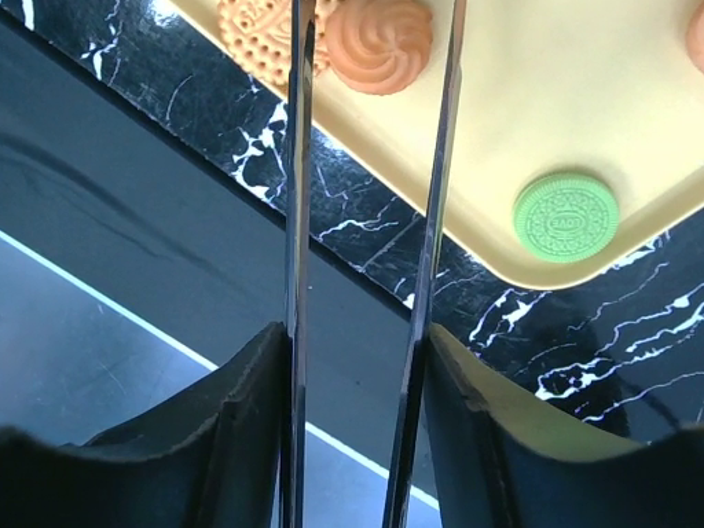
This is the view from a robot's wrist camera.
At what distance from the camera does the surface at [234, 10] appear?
205 millimeters
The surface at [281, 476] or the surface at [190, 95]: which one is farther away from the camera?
The surface at [190, 95]
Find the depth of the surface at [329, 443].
385 millimeters
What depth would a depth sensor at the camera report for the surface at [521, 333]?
297 millimeters
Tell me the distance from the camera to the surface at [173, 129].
259 millimeters
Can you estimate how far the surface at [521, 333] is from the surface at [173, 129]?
211 millimeters
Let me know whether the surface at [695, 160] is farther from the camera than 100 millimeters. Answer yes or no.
Yes
